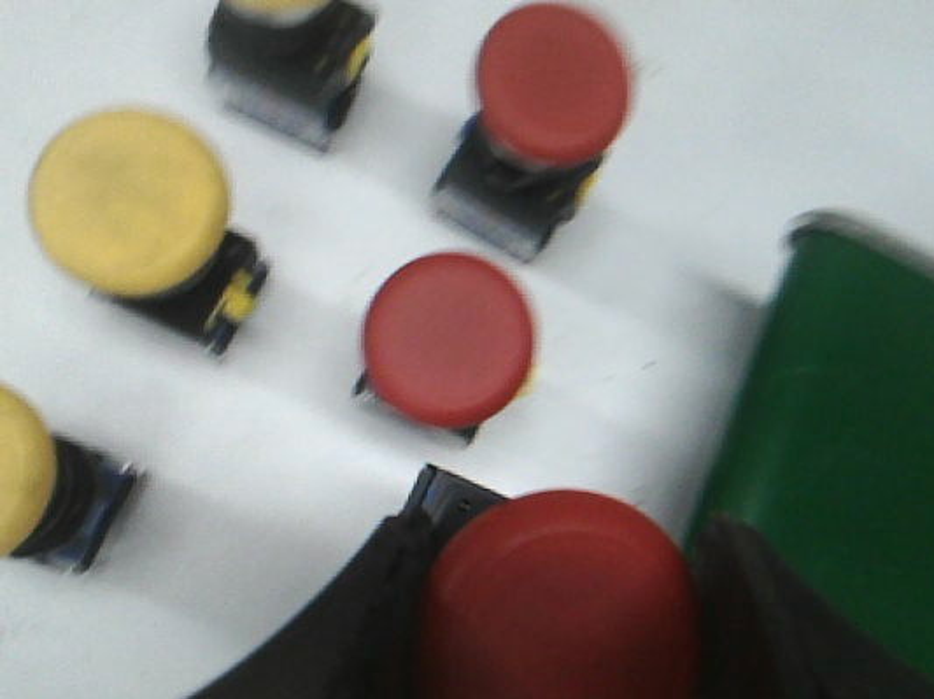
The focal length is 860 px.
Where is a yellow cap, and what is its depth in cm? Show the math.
Pixel: (130, 191)
Edge pixels: (129, 111), (129, 296)
Span in pixels = 296 - 111 = 185 px
Physical span: about 3.9 cm
Depth = focal length * physical span / span in pixels = 860 * 3.9 / 185 = 18.1 cm
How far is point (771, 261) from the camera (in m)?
0.295
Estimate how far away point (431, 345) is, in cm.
18.7
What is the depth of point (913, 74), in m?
0.319
